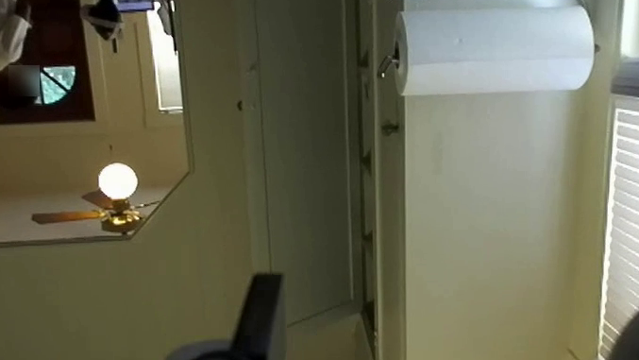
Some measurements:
(1) Quick one: pixel x=37, y=270 nearer the lens than the paper roll? Answer in JSON.
Solution: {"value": false}
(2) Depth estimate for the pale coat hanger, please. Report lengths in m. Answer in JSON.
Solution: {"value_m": null}
(3) Could you estimate how far pixel x=613, y=60 is from the camera? Report lengths in m. Answer in JSON.
Solution: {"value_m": 1.14}
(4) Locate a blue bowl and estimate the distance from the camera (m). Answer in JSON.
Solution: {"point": null, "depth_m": null}
(5) between pixel x=126, y=134 and pixel x=592, y=328 which is further from camera
Answer in JSON.
Solution: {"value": "pixel x=126, y=134"}
